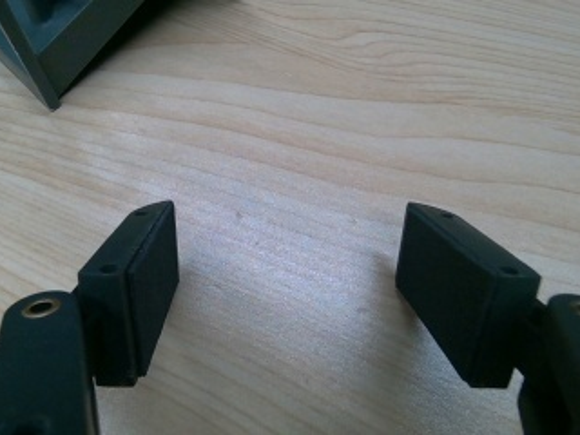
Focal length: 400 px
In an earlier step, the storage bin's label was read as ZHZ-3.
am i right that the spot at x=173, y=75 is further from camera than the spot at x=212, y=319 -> yes
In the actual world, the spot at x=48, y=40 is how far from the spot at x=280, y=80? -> about 7.8cm
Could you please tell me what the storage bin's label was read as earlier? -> ZHZ-3
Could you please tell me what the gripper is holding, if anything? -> The gripper is not holding anything.
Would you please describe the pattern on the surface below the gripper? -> The surface has a pale wood-grain pattern with wavy lines.
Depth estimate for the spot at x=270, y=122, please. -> about 13.4cm
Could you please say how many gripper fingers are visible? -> Two fingers
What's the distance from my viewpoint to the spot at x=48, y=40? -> about 11.8cm
